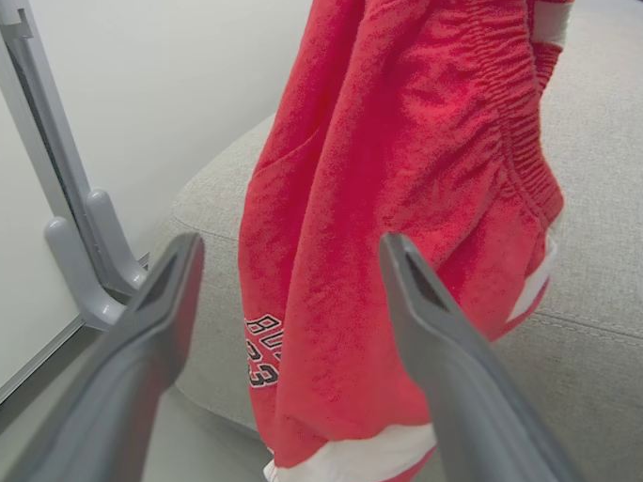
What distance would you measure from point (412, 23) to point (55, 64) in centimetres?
59.5

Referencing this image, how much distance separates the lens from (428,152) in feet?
0.495

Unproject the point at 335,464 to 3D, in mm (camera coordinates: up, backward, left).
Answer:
(-102, -214, -6)

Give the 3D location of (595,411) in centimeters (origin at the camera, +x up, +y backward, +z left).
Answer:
(-10.6, -29.3, -17.0)

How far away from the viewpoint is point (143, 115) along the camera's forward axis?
0.740 metres

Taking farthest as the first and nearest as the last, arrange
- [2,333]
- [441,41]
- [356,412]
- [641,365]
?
[2,333], [641,365], [356,412], [441,41]

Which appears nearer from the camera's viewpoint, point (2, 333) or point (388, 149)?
point (388, 149)

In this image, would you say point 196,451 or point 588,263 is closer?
point 588,263

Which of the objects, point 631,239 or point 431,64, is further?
point 631,239

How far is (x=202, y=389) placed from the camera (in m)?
0.488

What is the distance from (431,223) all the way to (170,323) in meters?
0.105

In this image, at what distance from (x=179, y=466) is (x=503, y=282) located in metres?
0.558

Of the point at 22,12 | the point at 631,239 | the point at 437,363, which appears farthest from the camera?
the point at 22,12

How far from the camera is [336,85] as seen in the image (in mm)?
170

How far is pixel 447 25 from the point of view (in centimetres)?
14.5

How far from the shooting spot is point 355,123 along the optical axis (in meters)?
0.156

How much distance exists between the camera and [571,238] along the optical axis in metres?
0.327

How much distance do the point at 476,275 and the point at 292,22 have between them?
3.696 ft

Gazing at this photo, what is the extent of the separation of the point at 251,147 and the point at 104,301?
0.387 m

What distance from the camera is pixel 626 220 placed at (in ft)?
1.096

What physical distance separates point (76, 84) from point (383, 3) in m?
0.606

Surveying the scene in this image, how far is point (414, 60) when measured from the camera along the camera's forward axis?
150 mm

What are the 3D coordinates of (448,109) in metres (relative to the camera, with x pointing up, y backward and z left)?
(0.043, -0.148, -0.041)
